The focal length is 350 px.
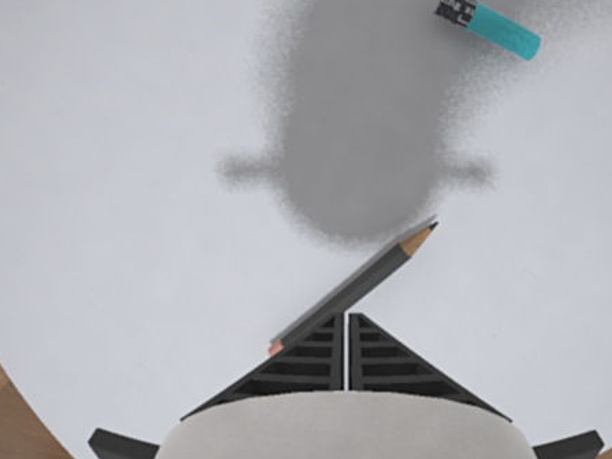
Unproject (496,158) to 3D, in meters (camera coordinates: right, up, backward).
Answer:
(0.090, 0.034, -0.146)

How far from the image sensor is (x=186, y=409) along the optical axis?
8.82 inches

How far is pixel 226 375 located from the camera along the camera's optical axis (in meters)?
0.206

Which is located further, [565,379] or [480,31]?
[565,379]

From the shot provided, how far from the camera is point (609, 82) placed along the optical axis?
12.3cm

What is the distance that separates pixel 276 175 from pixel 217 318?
3.55 inches

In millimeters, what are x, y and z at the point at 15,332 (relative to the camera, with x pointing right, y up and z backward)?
(-268, -92, -233)

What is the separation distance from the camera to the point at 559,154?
5.52 inches

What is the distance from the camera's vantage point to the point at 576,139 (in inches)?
5.36

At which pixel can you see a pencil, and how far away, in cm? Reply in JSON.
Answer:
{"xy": [360, 284], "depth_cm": 16.4}

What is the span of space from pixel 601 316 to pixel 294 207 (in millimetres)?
210

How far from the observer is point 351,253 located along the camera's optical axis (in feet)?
0.558

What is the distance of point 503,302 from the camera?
0.556 ft

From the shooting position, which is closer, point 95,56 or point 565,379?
point 95,56

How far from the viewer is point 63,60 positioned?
0.508 ft

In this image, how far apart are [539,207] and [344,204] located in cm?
10.2

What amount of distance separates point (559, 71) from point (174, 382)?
299 millimetres

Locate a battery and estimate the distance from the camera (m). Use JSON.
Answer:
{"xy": [487, 24], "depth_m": 0.116}
